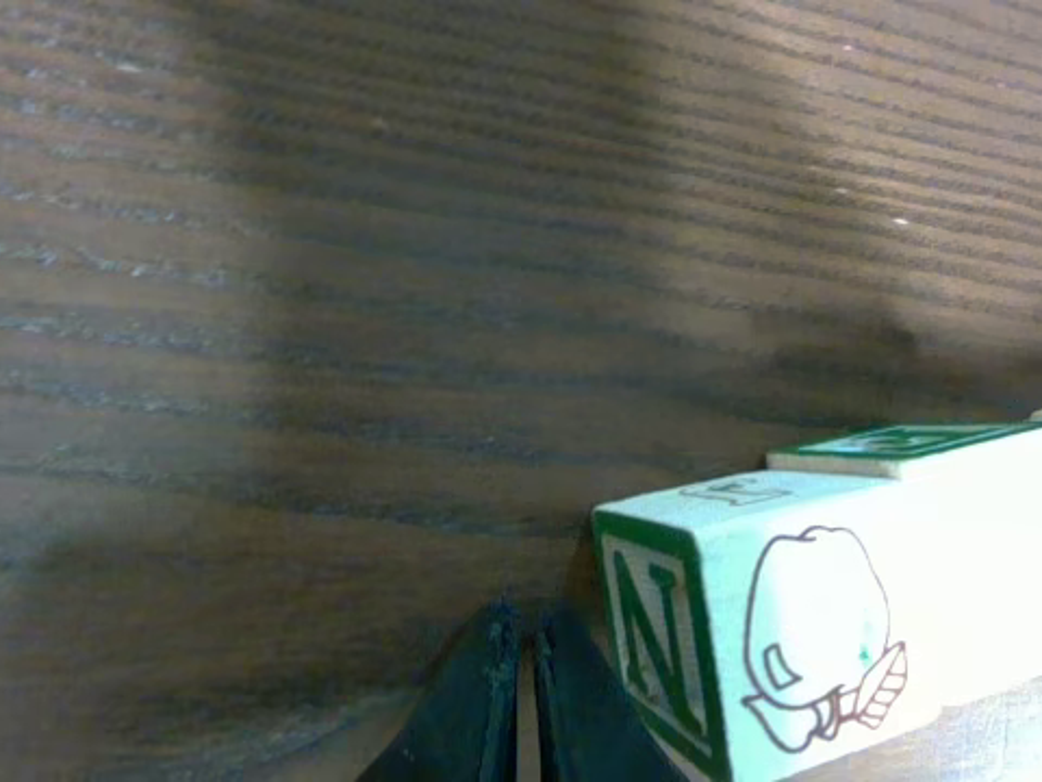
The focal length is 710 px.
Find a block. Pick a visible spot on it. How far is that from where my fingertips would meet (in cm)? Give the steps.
Where the fingertips would meet: pixel (519, 642), depth ≈ 9.5 cm
Block: pixel (760, 563), depth ≈ 7.7 cm
Ahead = object depth − fingertip depth = 7.7 − 9.5 = -1.8 cm
Right of the fingertips ≈ 2.6 cm
Down from the fingertips ≈ -1.5 cm
Total distance = √(ahead² + right² + down²) = √((-1.8)² + 2.6² + (-1.5)²) = 3.5 cm
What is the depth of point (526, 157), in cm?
10.2
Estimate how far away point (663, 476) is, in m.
0.107
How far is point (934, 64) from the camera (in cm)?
12.8
